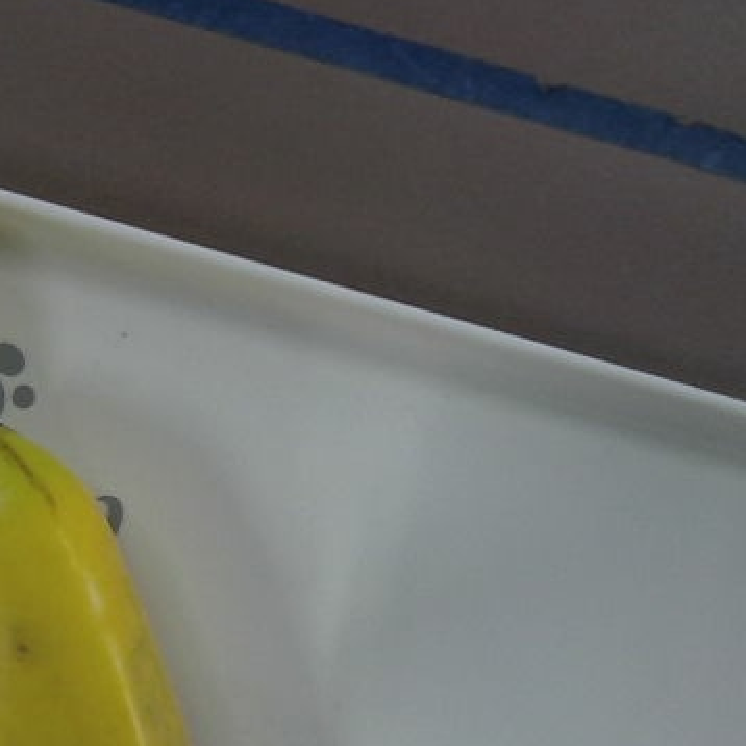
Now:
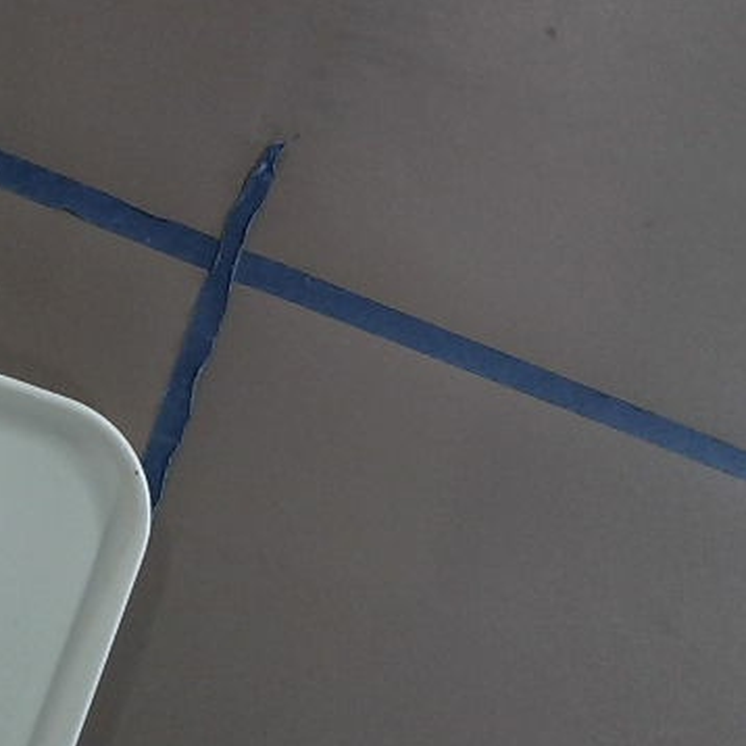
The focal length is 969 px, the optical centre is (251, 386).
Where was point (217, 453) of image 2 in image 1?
out of view
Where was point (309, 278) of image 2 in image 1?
out of view
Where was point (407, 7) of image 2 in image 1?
out of view
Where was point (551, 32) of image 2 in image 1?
out of view
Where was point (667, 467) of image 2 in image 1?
out of view
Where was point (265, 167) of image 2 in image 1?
out of view
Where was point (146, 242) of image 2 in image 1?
out of view
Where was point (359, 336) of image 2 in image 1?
out of view
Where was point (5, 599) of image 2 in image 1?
out of view
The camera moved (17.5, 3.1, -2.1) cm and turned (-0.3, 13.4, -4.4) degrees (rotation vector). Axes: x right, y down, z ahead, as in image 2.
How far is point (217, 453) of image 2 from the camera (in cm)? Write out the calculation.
Same point in image 1: out of view, so can't triangulate
Depth by eye ≈ 29.0 cm
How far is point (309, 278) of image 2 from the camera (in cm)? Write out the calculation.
Same point in image 1: out of view, so can't triangulate
Depth by eye ≈ 29.6 cm
